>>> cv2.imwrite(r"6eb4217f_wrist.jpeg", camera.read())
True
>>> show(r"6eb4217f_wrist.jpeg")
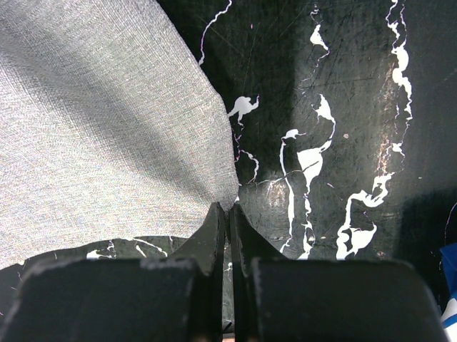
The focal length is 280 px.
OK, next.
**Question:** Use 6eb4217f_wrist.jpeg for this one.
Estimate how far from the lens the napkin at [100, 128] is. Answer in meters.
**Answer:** 0.144m

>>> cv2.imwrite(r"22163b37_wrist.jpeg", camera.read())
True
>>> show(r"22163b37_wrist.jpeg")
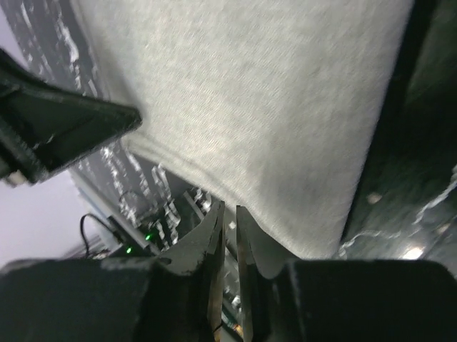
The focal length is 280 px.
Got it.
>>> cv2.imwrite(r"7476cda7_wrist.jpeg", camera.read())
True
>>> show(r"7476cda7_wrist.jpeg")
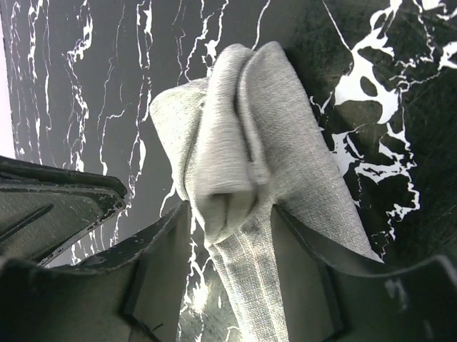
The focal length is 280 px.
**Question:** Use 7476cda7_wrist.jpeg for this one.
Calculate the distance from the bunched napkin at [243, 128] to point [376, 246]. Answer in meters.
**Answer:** 0.083m

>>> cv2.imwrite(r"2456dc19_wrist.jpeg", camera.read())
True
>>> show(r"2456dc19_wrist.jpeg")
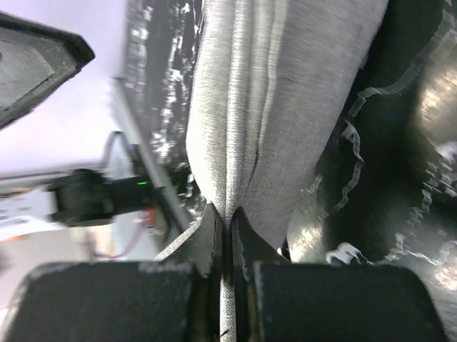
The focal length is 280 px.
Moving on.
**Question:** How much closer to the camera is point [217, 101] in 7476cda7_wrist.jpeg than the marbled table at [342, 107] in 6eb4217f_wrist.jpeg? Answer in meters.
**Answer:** 0.021m

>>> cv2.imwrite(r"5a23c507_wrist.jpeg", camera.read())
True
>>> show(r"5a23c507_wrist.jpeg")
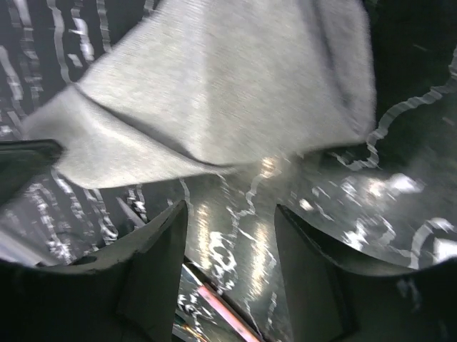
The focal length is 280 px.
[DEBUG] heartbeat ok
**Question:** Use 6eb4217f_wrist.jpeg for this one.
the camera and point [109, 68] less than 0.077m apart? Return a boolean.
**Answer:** false

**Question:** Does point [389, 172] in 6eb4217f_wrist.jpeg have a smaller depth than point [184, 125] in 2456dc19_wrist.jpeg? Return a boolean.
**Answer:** true

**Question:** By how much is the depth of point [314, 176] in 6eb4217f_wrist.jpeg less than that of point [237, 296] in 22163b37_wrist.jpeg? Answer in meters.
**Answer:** 0.139m

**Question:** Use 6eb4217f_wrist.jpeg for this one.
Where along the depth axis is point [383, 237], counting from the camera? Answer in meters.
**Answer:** 0.171m

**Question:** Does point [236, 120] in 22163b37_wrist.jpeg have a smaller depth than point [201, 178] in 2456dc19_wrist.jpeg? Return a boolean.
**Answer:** false

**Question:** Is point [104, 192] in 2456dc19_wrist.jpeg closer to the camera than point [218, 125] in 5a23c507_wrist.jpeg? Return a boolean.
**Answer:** false

